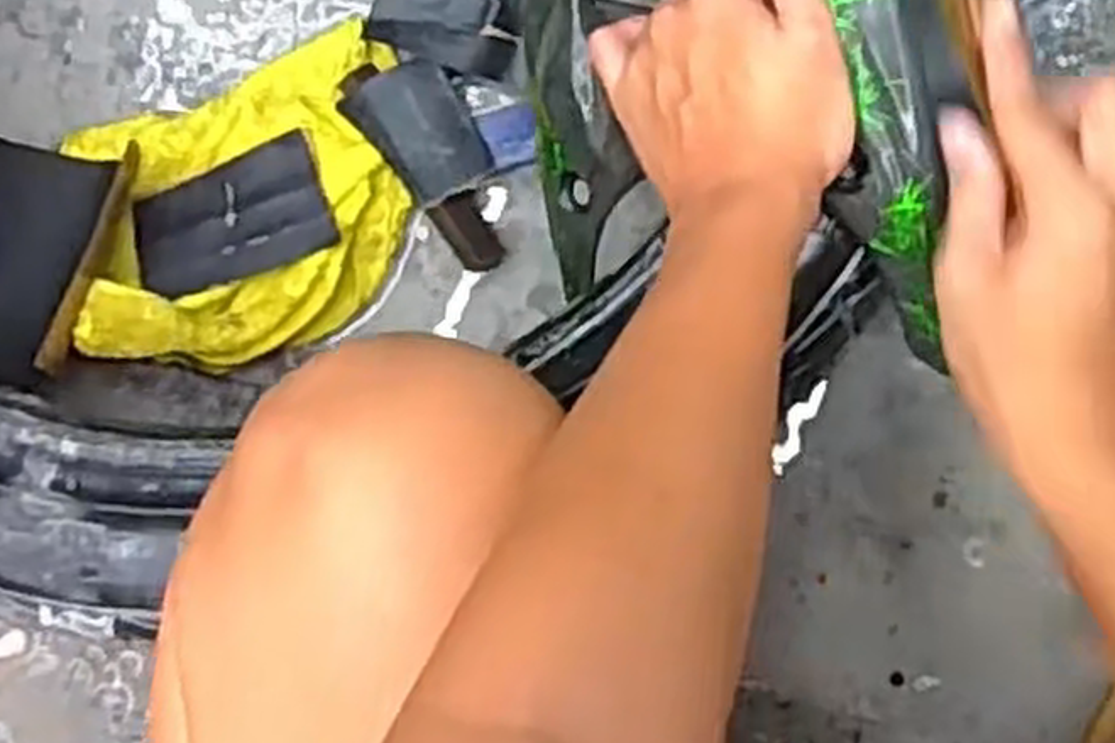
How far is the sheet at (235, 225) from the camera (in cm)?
75.1
